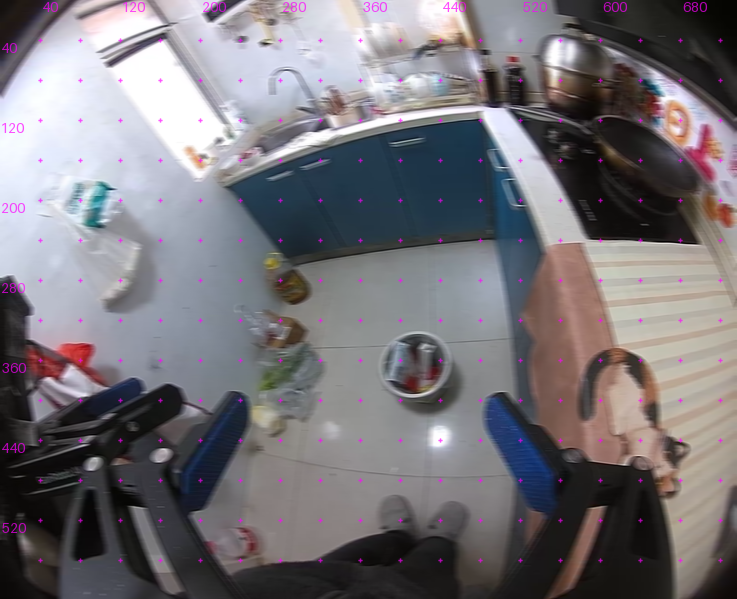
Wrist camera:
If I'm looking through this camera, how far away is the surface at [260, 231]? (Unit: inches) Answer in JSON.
{"estimate_in": 59.6}
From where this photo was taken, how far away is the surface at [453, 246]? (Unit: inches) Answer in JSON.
{"estimate_in": 58.5}
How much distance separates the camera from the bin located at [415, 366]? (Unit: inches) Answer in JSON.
{"estimate_in": 43.0}
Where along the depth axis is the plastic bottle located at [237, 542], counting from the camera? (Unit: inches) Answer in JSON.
{"estimate_in": 35.1}
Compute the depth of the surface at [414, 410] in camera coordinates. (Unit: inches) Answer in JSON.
{"estimate_in": 45.1}
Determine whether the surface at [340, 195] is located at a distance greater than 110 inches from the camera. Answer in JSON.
{"estimate": false}
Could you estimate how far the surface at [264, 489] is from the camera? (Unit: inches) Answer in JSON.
{"estimate_in": 45.2}
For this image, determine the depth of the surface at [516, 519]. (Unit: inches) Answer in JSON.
{"estimate_in": 27.4}
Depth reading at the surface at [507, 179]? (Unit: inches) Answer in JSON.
{"estimate_in": 27.2}
